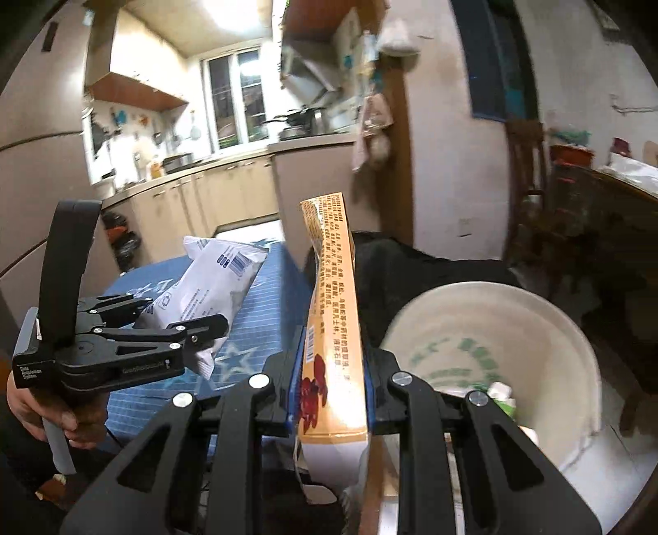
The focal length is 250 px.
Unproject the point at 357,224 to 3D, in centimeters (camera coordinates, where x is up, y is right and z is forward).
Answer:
(26.0, 13.7, 132.9)

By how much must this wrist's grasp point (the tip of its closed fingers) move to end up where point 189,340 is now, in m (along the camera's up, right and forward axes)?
(-0.011, -0.101, 0.023)

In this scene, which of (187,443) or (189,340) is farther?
(189,340)

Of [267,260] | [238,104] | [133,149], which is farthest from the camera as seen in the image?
[238,104]

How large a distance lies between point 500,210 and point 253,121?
9.367ft

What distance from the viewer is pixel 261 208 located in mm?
2646

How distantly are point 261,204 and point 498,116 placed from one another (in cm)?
237.8

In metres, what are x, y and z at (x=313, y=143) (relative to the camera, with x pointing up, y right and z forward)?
(0.608, -0.085, 1.076)

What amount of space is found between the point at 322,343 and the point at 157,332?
117 mm

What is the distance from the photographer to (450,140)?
919 millimetres

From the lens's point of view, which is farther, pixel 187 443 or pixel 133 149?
pixel 133 149

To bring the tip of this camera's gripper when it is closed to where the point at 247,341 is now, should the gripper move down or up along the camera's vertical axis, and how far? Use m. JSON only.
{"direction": "down", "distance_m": 0.061}

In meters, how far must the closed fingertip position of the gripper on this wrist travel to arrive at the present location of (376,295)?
0.81

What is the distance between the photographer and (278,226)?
2505mm

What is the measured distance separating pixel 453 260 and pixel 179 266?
4.017 ft

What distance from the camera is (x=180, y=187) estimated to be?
1.66m

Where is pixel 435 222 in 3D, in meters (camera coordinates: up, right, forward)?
(0.236, 0.487, 1.092)

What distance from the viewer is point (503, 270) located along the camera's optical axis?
101.2cm

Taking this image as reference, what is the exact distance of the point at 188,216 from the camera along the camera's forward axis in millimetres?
1811

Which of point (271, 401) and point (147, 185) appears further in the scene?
point (147, 185)

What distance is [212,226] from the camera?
242.3 cm

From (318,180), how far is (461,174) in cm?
69.9

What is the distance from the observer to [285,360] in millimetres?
93

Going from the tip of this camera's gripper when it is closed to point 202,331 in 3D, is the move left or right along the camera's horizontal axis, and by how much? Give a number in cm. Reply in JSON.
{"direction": "left", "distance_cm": 9.5}

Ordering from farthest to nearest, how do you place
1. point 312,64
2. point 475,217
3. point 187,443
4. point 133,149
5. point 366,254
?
point 133,149 → point 312,64 → point 475,217 → point 366,254 → point 187,443

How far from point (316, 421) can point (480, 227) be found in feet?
4.56

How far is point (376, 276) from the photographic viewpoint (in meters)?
0.91
